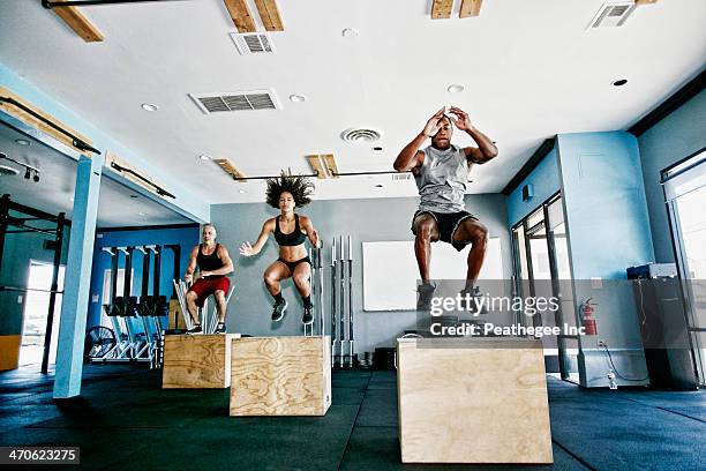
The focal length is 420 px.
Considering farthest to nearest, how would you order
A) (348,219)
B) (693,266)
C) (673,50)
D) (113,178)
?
(348,219) → (113,178) → (693,266) → (673,50)

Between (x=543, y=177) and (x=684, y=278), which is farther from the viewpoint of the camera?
(x=543, y=177)

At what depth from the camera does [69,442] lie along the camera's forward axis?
278 cm

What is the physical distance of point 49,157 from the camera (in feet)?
20.6

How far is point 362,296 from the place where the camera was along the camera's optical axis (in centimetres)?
844

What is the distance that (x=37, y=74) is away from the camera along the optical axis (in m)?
4.32

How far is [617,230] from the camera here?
5539 mm

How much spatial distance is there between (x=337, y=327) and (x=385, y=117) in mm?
4529

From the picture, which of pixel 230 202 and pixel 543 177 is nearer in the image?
pixel 543 177

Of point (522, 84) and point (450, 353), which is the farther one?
point (522, 84)

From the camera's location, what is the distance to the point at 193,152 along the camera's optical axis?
6391mm

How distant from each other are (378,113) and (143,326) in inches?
317

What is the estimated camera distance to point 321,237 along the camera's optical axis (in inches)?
346

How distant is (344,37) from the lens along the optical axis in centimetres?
387

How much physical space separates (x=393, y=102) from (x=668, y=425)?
4054 mm

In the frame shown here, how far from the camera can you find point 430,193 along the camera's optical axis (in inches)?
106

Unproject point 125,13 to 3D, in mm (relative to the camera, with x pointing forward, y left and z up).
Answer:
(3498, 1915, 1867)

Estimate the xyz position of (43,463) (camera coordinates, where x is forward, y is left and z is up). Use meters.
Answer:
(2.39, 1.78, -1.31)

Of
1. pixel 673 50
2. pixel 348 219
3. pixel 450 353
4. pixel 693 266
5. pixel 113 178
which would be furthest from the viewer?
pixel 348 219

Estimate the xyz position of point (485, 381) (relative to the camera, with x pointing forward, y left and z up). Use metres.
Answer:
(2.27, -0.72, -0.80)

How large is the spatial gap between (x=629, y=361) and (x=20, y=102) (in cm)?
756

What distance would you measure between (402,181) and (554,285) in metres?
3.13

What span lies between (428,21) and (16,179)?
24.5 feet
